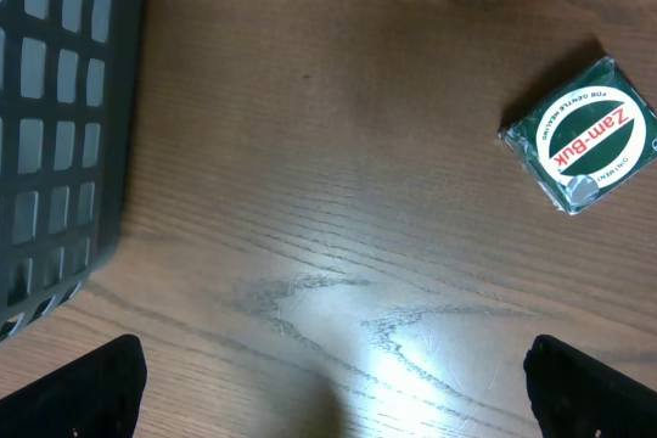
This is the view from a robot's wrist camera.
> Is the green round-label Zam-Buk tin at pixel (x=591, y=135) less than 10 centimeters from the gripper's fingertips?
No
